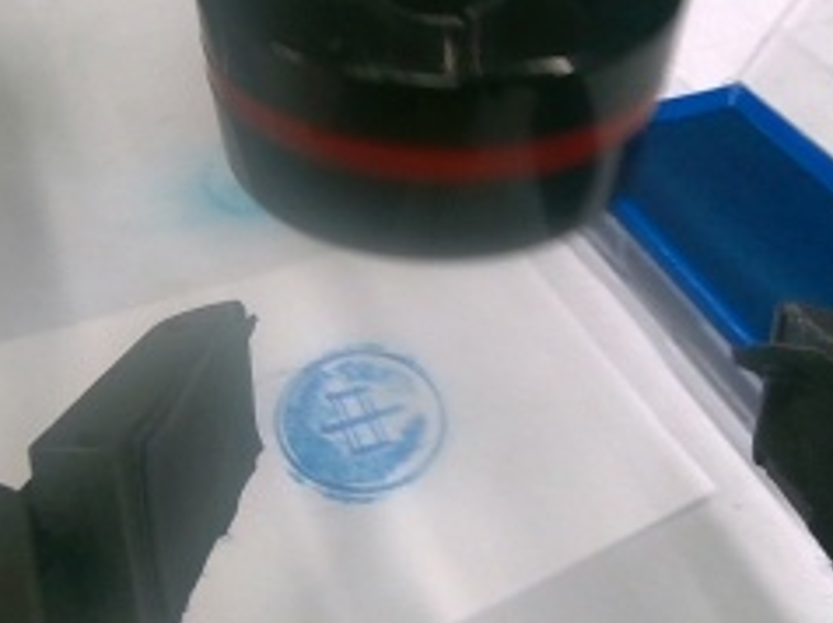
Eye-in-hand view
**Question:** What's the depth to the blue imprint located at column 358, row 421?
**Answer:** Maybe 0.178 m.

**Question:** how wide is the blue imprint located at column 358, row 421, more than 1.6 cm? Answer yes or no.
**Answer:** yes

